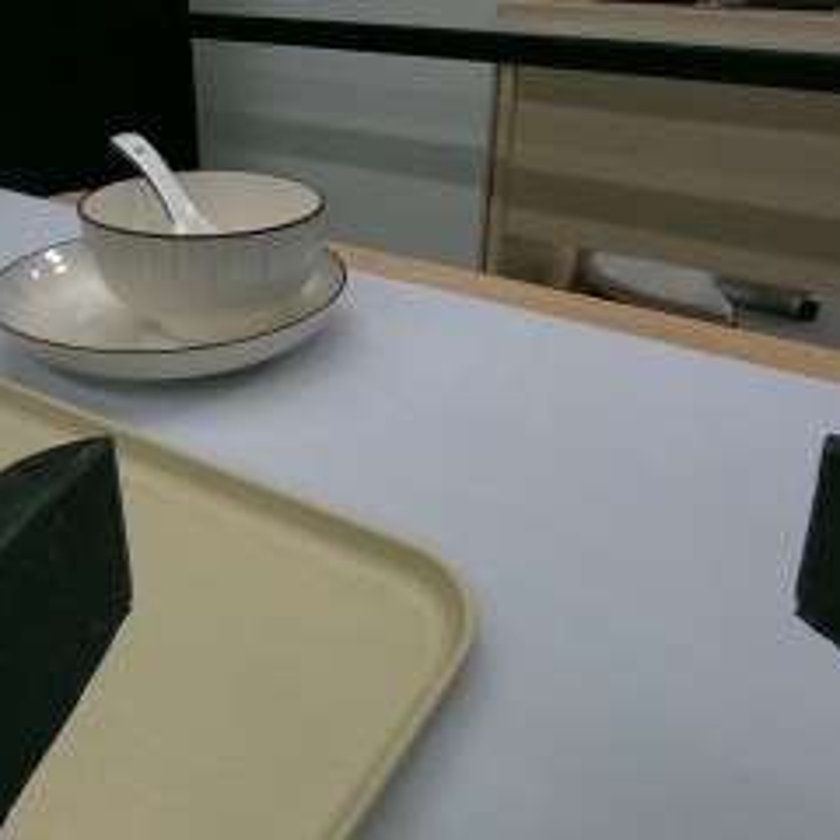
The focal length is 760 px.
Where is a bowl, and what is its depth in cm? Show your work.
Pixel: (204, 285)
Edges: (92, 257), (316, 257)
Apparent size = 316 - 92 = 224 px
Actual size ~ 10.0 cm
Depth = focal length * actual size / apparent size = 760 * 10.0 / 224 = 33.9 cm
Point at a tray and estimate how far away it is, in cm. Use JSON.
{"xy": [292, 642], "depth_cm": 22.2}
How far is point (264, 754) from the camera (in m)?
0.191
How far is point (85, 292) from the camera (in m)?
0.417
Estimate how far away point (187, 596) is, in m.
0.237
